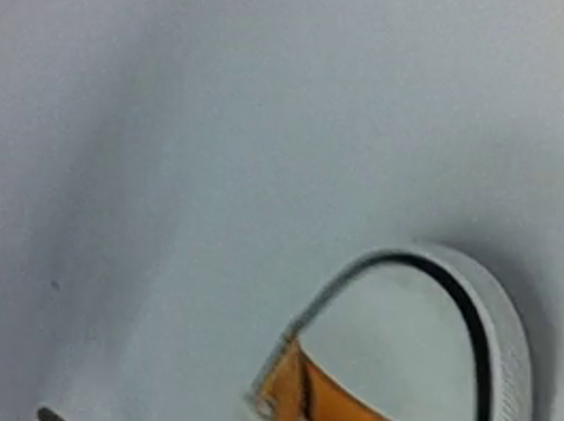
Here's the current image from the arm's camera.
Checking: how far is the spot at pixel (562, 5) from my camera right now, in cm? ~25.1 cm
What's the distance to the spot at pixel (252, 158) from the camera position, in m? ~0.314 m
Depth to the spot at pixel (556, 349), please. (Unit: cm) ~20.5 cm
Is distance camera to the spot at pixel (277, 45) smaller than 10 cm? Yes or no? No
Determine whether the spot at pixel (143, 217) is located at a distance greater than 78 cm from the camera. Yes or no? No
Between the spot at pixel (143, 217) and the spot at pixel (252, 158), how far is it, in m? ~0.065 m
